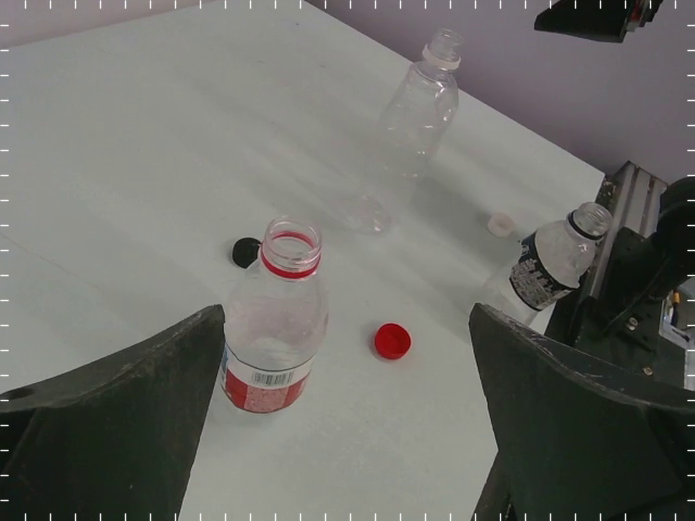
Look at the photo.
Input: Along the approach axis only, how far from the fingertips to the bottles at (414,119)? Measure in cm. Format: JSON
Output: {"answer_cm": 24.7}
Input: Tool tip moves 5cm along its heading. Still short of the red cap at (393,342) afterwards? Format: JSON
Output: {"answer": true}
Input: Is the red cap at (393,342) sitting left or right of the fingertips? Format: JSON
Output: {"answer": "right"}
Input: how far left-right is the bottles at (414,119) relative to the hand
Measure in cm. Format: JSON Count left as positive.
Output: {"left_cm": -5.7}
